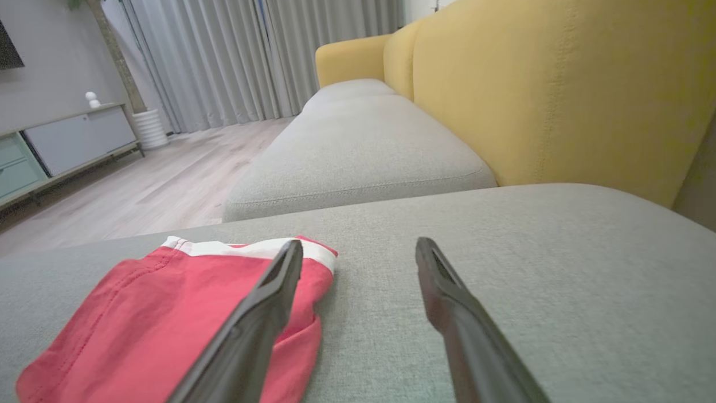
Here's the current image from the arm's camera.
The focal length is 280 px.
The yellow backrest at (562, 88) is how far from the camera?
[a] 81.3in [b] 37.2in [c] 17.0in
c

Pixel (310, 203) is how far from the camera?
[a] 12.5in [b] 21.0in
b

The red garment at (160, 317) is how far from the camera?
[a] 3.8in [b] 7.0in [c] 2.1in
b

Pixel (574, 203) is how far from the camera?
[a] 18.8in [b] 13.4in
b

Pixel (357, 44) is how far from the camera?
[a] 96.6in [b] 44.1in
a

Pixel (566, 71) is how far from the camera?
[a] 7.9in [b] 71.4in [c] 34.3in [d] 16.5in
d

